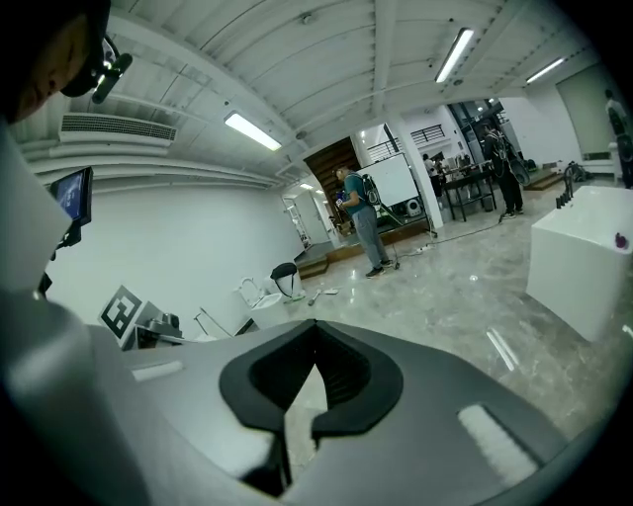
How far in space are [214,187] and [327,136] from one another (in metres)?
2.561

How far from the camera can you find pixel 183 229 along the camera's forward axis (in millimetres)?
1678

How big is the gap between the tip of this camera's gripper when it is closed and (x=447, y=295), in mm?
1612

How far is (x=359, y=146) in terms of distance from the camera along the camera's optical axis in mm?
3092

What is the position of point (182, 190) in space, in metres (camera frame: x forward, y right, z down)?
(1.745, -2.072, -0.876)

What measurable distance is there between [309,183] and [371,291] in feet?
13.734

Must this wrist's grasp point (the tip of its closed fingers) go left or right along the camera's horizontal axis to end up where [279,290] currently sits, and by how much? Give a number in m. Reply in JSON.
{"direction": "left", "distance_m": 0.641}

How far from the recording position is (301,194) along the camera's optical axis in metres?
4.849

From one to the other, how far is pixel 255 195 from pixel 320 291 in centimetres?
279.2

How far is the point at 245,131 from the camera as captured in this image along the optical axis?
1.482m

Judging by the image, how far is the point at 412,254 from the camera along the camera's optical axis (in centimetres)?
217.4

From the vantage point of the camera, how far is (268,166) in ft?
10.680

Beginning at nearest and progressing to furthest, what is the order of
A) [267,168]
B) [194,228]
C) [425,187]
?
[194,228] → [425,187] → [267,168]

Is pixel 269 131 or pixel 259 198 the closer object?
pixel 269 131

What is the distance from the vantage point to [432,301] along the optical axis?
1.141 meters

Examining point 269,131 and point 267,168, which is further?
point 267,168

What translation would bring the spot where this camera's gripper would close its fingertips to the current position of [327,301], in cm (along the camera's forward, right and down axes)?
(190.0, 15.0, 71.0)

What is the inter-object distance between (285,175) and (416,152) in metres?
3.113

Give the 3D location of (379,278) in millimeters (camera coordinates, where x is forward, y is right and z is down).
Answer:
(2007, 875, 440)

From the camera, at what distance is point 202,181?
1996mm

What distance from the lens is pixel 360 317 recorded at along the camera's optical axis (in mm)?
1430

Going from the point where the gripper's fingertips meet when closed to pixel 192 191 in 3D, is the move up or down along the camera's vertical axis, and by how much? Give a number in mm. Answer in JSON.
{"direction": "up", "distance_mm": 959}

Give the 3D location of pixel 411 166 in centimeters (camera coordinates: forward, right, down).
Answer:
(257.4, 195.3, -167.5)

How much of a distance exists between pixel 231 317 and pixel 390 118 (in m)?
4.686

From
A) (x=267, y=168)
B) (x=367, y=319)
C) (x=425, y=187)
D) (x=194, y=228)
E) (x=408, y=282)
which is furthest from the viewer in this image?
(x=267, y=168)

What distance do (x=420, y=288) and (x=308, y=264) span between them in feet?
8.629

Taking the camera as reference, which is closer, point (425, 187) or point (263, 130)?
point (263, 130)
